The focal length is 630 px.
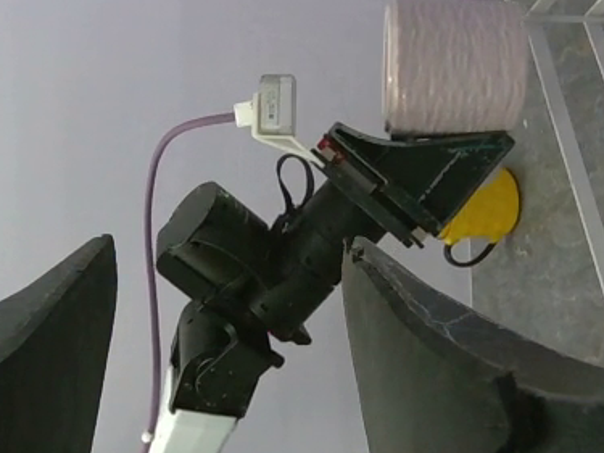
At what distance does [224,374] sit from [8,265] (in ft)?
1.73

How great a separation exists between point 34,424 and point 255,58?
859 mm

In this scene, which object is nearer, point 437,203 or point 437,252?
point 437,203

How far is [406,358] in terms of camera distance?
0.10 meters

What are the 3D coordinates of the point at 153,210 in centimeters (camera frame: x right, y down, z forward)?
(-21.3, -2.3, 88.4)

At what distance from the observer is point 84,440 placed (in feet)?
0.38

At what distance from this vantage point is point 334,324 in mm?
949

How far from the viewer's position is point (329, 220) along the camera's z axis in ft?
1.42

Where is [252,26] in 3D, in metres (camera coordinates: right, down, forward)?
(-0.073, -0.291, 0.897)

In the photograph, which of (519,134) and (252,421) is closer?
(519,134)

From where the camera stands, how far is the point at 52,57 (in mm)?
842

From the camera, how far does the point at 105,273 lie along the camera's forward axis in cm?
13.1

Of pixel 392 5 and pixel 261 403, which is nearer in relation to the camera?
pixel 392 5

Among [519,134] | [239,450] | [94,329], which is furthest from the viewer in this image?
[239,450]

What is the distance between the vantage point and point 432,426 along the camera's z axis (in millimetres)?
88

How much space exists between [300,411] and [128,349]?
0.882 feet

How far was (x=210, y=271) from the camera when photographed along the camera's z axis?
0.42 m

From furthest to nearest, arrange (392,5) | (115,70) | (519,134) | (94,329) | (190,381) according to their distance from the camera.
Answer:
(115,70)
(519,134)
(190,381)
(392,5)
(94,329)

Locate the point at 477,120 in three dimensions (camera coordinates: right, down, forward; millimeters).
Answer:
(113, -70, 418)

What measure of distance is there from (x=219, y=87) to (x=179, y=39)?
90 mm

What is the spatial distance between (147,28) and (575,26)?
1.795 ft

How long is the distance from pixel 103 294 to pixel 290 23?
83.9 cm

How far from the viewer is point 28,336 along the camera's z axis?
3.35 inches
